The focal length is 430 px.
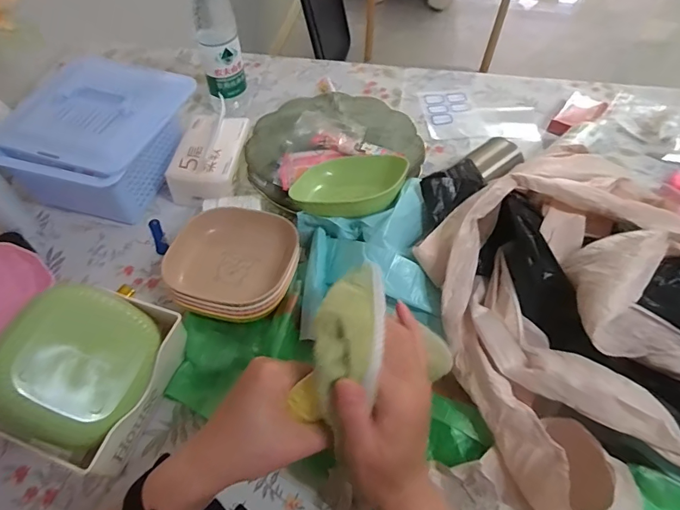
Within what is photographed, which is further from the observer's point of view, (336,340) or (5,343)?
(5,343)

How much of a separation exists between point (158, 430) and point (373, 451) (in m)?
0.266

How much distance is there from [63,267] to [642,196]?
72.8 centimetres

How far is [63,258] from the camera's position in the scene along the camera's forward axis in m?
0.556

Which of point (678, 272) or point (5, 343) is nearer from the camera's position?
point (5, 343)

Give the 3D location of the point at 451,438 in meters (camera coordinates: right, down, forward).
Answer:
(0.104, 0.173, 0.417)

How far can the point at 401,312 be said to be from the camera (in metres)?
0.366

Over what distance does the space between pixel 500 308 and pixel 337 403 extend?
0.772 ft

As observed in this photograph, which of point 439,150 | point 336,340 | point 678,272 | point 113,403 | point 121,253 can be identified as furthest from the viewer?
point 439,150

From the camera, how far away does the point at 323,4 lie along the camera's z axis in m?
1.951

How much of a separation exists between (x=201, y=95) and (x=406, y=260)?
50.7cm

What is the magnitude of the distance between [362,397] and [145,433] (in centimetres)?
27.4

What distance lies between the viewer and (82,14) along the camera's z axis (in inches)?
34.99

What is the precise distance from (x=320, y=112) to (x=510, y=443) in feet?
1.692

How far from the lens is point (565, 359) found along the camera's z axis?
1.352 feet

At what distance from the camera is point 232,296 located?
0.481 m

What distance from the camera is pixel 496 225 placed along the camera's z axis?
48.7cm

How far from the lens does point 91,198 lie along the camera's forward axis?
70.7cm

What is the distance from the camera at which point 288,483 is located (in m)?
0.412

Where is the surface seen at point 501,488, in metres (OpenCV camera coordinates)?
(0.140, 0.204, 0.390)

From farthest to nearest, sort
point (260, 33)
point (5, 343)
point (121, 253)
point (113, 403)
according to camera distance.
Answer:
point (260, 33) → point (121, 253) → point (113, 403) → point (5, 343)

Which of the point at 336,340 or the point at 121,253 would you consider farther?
the point at 121,253

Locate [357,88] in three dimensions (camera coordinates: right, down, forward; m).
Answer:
(0.029, -0.294, 0.767)
